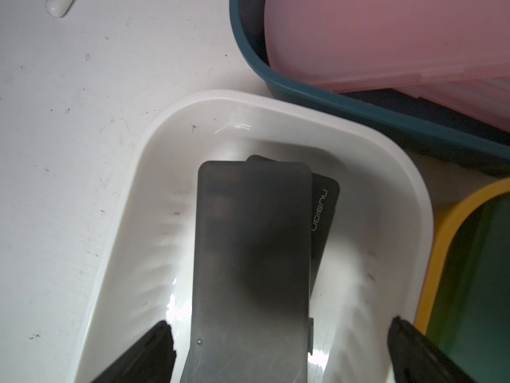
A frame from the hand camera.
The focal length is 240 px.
**Question:** how far is the white tub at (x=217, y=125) in front of gripper along the direction its pointing
In millimetres, please. Use a full sentence.
**Answer:** The forward distance from the fingertips along the approach axis to the white tub is 89 mm.

**Question:** What left/right and up/down correction puts the white tub dead ahead of the jaws (millimetres)? Use a full sentence.
**Answer:** The end effector points straight at the white tub after shifting 41 mm to the left and 60 mm up.

